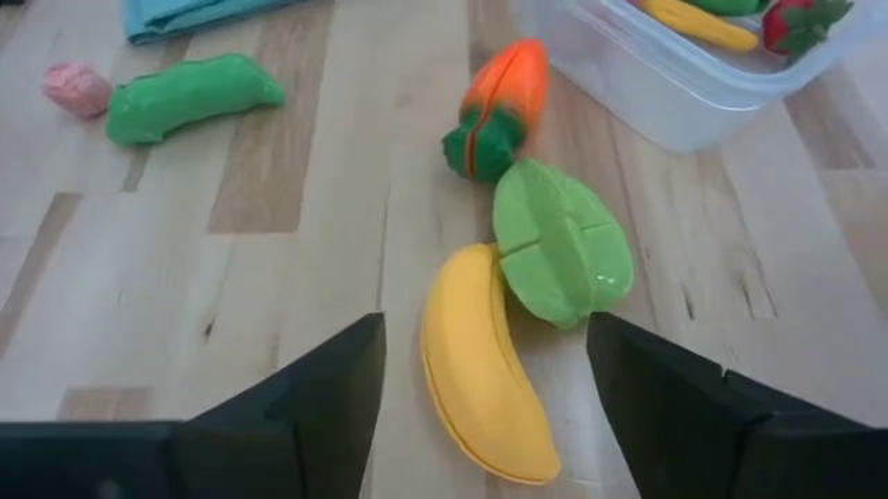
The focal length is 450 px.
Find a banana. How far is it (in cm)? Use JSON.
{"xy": [489, 406], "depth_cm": 15.6}
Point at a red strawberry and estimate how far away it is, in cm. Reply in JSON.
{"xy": [806, 29], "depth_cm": 24.2}
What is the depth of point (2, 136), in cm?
25.4
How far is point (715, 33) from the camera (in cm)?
25.8
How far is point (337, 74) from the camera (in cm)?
26.9
